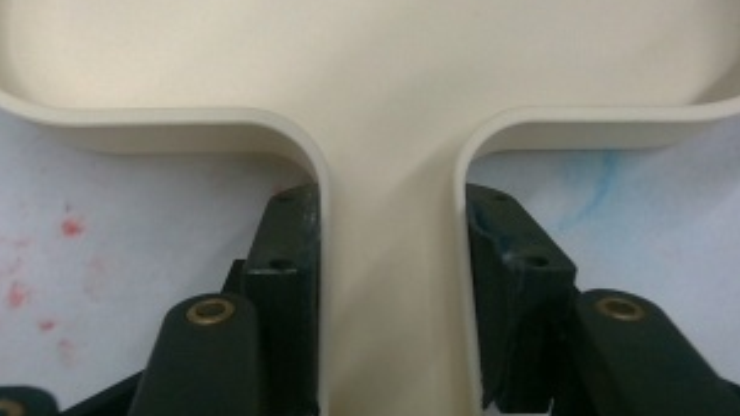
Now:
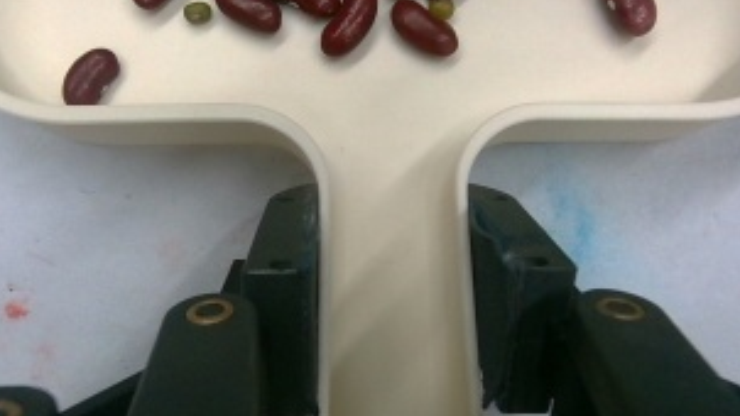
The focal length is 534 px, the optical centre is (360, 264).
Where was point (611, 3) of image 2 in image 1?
moved
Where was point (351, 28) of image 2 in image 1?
moved
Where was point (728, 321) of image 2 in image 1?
out of view
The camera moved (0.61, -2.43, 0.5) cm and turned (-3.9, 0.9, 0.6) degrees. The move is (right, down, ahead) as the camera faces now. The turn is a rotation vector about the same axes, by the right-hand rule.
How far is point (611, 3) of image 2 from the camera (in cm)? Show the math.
Same point in image 1: it moved, so can't triangulate
Depth ≈ 10.4 cm
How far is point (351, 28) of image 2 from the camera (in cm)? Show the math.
Same point in image 1: it moved, so can't triangulate
Depth ≈ 10.0 cm
